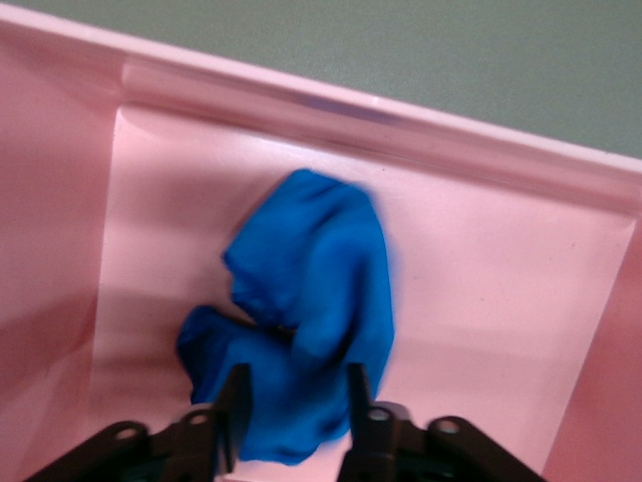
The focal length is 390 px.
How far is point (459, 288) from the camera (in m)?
0.22
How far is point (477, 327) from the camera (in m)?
0.23
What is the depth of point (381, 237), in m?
0.16
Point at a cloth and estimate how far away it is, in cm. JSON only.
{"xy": [296, 377], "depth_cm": 16.3}
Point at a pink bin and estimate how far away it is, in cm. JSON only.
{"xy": [482, 291], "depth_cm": 22.1}
